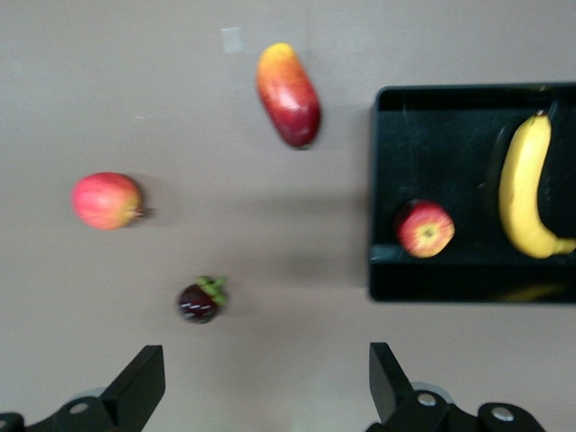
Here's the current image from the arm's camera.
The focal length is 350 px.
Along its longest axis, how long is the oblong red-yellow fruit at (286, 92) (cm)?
It comes to about 11.9 centimetres.
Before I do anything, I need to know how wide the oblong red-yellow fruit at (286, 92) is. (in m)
Maybe 0.061 metres.
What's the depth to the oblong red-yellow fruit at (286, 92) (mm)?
398 millimetres from the camera.
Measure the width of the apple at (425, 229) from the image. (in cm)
I'd put it at 7.0 centimetres.
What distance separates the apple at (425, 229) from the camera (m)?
0.418 metres, roughly.
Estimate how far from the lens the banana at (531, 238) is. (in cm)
The depth is 44.1 centimetres.
